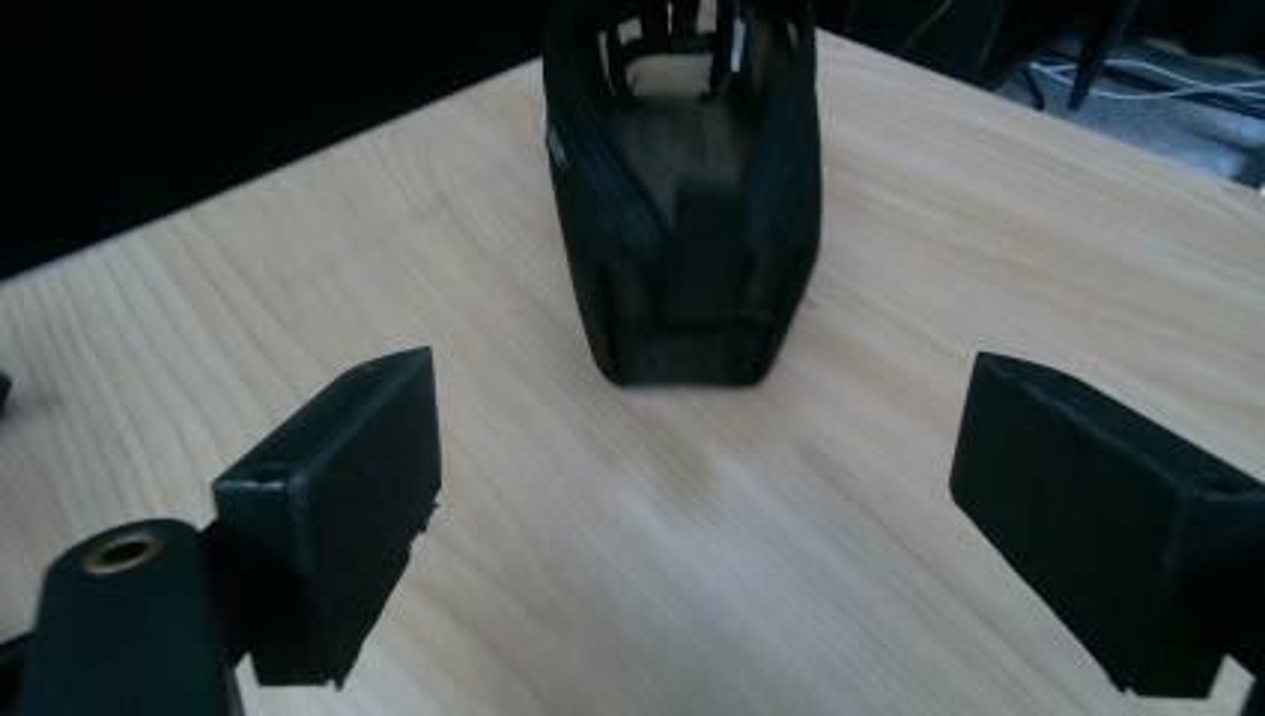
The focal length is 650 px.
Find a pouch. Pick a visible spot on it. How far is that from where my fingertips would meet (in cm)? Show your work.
Where the fingertips would meet: at (682, 407), depth ≈ 11.2 cm
Pouch: at (687, 225), depth ≈ 15.9 cm
Forward = object depth − fingertip depth = 15.9 − 11.2 = 4.7 cm
Right of the fingertips ≈ 0.5 cm
Down from the fingertips ≈ -4.1 cm
Distance = √(forward² + right² + down²) = √(4.7² + 0.5² + (-4.1)²) = 6.3 cm
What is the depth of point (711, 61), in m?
0.331
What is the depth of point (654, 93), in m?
0.344
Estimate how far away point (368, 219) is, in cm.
28.2
